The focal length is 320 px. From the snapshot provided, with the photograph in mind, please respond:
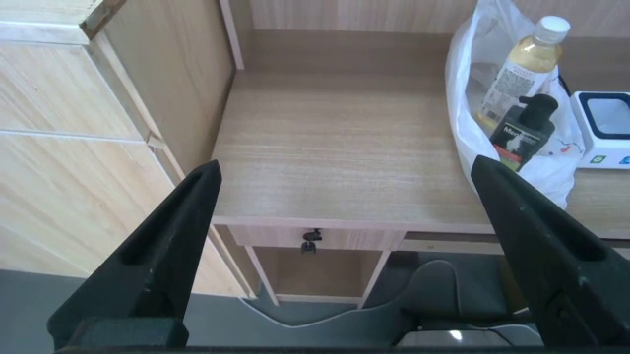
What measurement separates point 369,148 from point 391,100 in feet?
0.410

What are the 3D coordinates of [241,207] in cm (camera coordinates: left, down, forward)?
(9.9, 3.2, 47.2)

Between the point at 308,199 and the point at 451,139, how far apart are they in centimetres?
26.4

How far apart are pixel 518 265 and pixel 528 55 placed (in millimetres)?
469

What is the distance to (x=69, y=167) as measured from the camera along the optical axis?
470 mm

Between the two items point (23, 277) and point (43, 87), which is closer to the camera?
point (43, 87)

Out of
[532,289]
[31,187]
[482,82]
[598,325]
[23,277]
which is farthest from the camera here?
[23,277]

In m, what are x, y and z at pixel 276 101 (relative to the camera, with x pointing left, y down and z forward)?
(0.062, -0.150, 0.590)

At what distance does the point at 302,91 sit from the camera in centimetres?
60.4

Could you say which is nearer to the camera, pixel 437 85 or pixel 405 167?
pixel 405 167

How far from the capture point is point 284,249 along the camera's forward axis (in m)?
1.024

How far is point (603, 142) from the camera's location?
0.469 m

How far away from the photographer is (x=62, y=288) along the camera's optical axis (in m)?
1.146

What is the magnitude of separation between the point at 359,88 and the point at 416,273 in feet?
2.447

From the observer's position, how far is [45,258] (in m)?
0.871

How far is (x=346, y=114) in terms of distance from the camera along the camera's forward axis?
573 mm

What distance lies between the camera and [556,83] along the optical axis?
0.508 meters

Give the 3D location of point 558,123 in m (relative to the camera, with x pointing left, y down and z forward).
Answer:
(-0.383, -0.097, 0.502)

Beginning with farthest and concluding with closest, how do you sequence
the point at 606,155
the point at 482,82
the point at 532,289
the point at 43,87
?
1. the point at 482,82
2. the point at 606,155
3. the point at 43,87
4. the point at 532,289

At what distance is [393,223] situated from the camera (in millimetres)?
457

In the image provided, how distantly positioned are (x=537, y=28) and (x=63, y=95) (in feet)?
1.906

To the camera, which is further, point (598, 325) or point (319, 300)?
point (319, 300)

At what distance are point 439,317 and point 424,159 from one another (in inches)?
28.72
